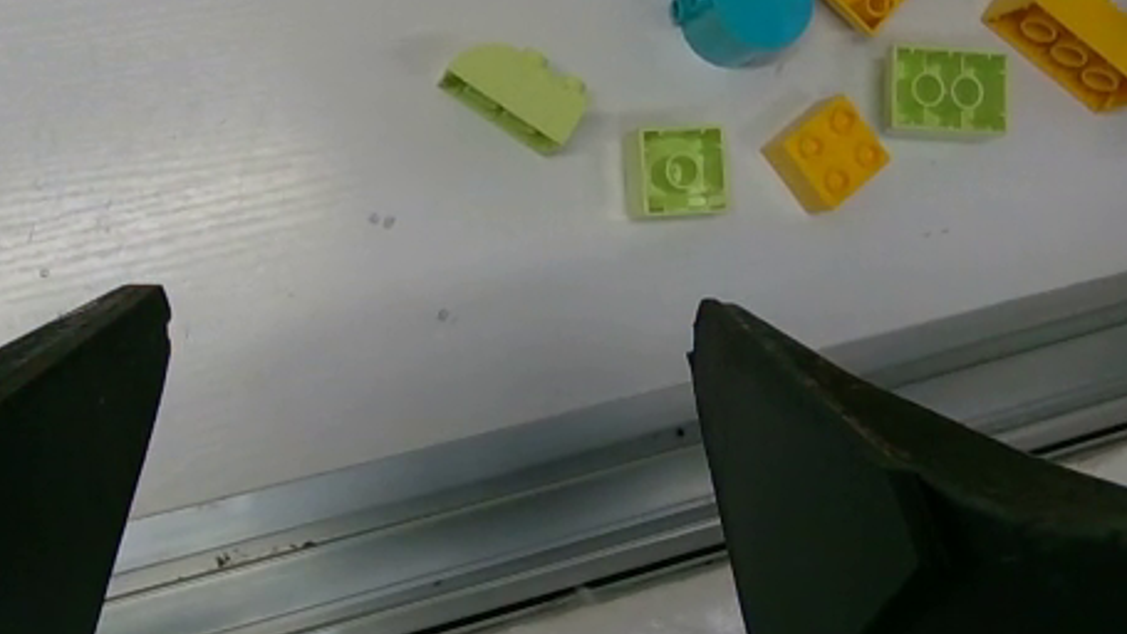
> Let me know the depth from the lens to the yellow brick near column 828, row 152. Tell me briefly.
35.7 cm or so.
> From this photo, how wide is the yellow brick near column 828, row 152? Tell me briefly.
My estimate is 3.6 cm.
